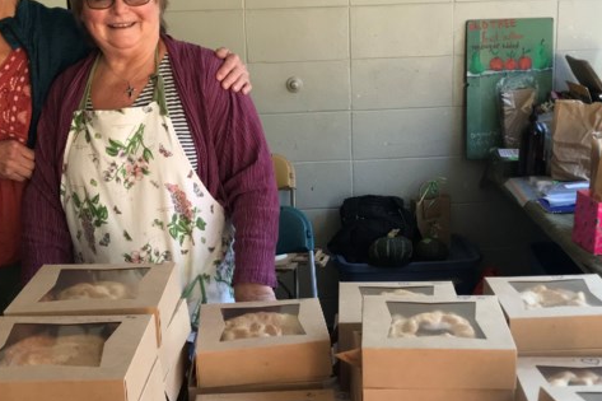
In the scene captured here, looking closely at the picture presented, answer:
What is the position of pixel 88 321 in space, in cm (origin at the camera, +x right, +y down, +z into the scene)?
(-32, 18, 121)

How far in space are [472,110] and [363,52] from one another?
0.52 m

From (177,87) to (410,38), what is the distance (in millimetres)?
1709

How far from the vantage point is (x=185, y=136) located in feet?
6.16

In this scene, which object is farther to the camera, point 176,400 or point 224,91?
point 224,91

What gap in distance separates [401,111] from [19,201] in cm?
185

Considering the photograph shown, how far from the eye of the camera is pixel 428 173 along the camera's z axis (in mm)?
3512

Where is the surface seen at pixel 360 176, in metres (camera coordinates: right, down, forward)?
(0.26, -0.10, 3.51)

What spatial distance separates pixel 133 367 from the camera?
1080 mm

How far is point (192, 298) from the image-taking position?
6.26 ft

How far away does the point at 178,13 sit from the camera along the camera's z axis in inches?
130

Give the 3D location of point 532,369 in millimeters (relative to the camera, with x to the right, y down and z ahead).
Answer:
(390, 285, 1356)

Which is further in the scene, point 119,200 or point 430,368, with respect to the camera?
point 119,200

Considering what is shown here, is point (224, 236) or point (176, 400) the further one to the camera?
point (224, 236)

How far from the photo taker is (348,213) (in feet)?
11.2

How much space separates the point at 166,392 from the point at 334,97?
7.44ft

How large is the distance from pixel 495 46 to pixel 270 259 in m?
1.90

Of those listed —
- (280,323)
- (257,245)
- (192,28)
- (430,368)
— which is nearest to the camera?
(430,368)

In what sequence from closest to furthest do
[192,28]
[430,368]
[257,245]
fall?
[430,368], [257,245], [192,28]

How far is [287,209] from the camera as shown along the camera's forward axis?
3014 millimetres

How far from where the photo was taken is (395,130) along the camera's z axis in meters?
3.46

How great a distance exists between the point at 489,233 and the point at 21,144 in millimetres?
2218

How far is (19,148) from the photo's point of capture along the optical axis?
6.40ft
